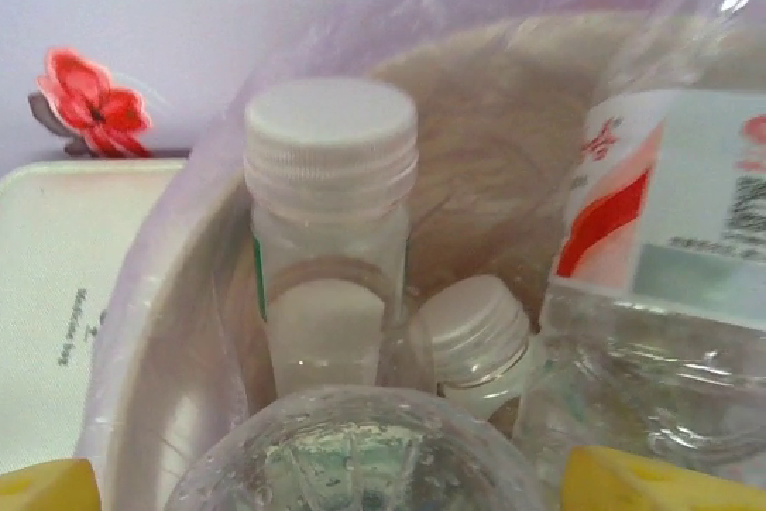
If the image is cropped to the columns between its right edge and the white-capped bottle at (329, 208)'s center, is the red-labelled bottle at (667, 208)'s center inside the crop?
Yes
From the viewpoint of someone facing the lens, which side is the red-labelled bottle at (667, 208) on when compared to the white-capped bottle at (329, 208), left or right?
Left
